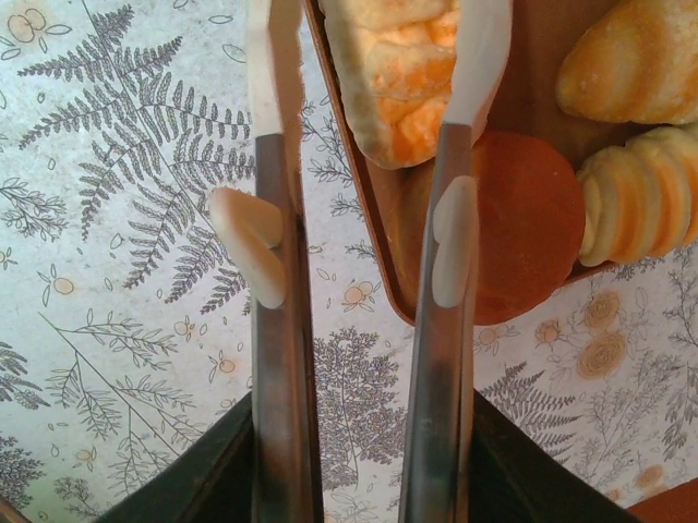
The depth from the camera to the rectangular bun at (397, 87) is 14.4 cm.
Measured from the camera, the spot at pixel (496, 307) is 19.5 cm away.
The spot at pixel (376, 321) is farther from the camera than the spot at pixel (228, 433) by 17.1 cm.
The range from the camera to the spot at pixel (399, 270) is 21.5 cm.
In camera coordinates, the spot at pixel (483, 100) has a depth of 9.3 cm.
